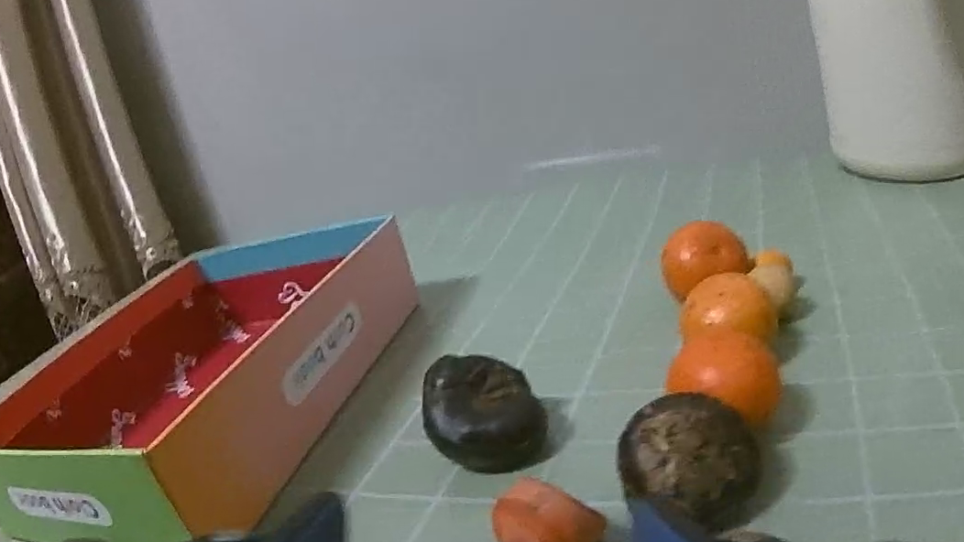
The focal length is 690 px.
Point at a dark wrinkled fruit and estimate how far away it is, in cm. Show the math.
Position in the image: (484, 418)
Edges: (422, 413), (546, 413)
Size in the image = 546 - 422 = 124 px
Real size ~ 4.7 cm
Depth = focal length * real size / size in the image = 690 * 4.7 / 124 = 26.2 cm
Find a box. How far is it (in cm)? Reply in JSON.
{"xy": [198, 456], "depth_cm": 23.4}
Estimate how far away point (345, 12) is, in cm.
64.9
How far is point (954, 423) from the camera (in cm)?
20.1
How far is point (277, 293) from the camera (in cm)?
46.3
